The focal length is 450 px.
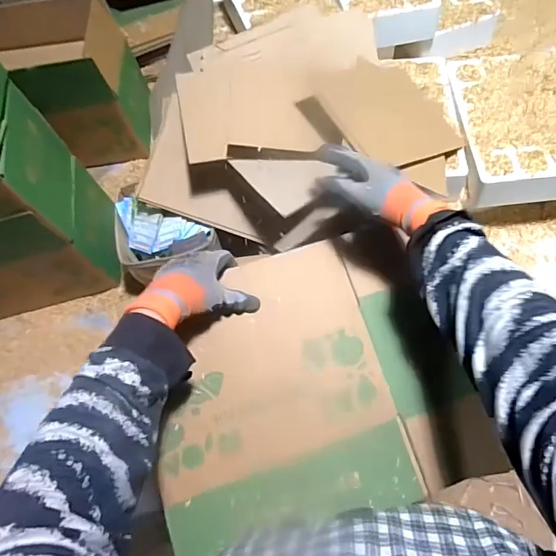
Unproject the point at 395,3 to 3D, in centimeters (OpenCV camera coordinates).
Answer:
(22.7, -52.3, 84.3)

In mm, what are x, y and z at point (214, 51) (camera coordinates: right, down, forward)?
(-105, -386, 788)

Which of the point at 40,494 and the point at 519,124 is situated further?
the point at 519,124

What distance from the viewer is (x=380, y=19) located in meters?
0.84

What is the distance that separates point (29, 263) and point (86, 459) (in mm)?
468

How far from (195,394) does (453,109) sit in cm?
64.4

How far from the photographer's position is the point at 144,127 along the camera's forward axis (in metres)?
1.04

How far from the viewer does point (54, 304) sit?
2.868 feet

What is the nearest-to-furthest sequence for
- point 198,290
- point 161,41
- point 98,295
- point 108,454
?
point 108,454 → point 198,290 → point 98,295 → point 161,41

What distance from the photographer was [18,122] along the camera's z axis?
689mm

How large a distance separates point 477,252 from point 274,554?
1.023ft

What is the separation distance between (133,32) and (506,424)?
1140 millimetres

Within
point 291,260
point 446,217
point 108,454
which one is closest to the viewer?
point 108,454

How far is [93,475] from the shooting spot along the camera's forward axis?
388mm

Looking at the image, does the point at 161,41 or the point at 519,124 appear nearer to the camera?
the point at 519,124

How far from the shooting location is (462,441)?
0.57 metres

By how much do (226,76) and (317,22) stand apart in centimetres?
18.2

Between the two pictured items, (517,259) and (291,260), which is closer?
(291,260)

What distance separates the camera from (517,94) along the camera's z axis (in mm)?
775

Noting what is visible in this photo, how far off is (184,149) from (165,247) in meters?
0.16

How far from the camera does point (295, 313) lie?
0.60 meters

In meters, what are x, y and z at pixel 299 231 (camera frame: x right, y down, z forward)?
(0.032, -0.066, 0.640)

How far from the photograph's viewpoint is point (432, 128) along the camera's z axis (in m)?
0.77
